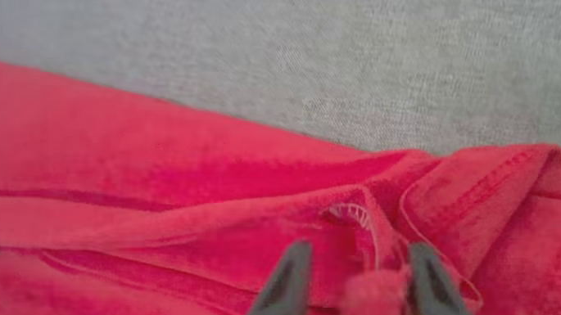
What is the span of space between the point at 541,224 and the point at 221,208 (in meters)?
0.096

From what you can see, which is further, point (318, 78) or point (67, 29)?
point (67, 29)

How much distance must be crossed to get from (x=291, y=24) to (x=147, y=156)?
7.7 centimetres

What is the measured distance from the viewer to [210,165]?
148 millimetres

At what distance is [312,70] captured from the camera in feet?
0.524

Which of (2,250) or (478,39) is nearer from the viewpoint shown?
(478,39)

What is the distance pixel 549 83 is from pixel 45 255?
0.197 meters

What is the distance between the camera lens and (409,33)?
150 mm

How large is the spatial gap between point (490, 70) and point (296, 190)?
0.261 ft

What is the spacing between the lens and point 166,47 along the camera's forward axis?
0.635ft

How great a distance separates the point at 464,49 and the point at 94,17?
179mm

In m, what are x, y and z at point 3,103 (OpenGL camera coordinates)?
(-0.122, 0.024, -0.203)

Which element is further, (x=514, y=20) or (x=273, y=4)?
(x=273, y=4)

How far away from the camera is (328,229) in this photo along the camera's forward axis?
0.404 feet

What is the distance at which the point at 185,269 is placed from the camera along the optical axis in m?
0.143

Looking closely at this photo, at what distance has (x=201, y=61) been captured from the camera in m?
0.183

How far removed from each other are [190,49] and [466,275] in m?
0.147

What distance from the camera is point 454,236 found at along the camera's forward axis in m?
0.100

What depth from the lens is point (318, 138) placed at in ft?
0.490

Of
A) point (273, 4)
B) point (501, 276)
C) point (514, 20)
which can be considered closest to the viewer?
point (501, 276)

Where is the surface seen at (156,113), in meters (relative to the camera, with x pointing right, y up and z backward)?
(-0.046, 0.016, -0.165)

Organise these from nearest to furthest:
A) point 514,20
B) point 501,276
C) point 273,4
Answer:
point 501,276
point 514,20
point 273,4

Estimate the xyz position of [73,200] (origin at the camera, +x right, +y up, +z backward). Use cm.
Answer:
(-7.9, -1.7, -17.1)
